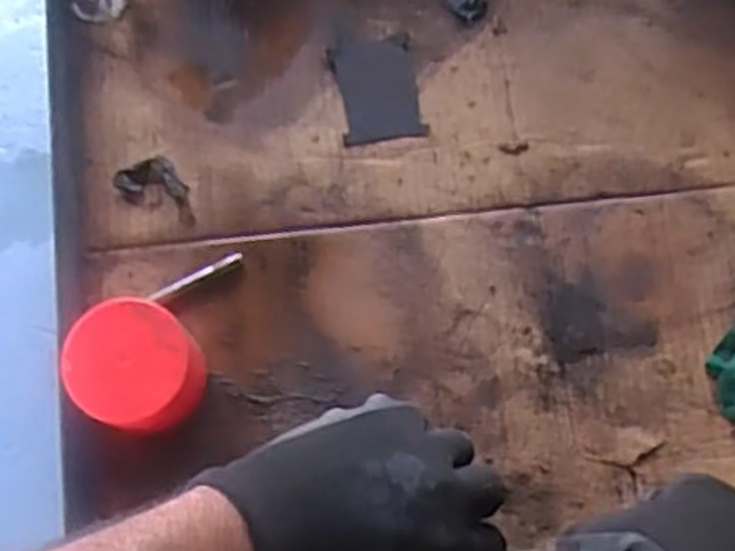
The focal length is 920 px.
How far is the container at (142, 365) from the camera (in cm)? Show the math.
Opposite edges: (59, 364), (206, 365)
Real span ≈ 7.6 cm
Span in the image = sqrt((206 - 59)^2 + (365 - 364)^2) = 147 px
Depth = focal length * real span / span in the image = 920 * 7.6 / 147 = 47.6 cm
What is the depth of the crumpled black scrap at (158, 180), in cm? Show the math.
Opposite edges: (112, 179), (191, 209)
Real span ≈ 4.9 cm
Span in the image = sqrt((191 - 112)^2 + (209 - 179)^2) = 85 px
Depth = focal length * real span / span in the image = 920 * 4.9 / 85 = 53.0 cm
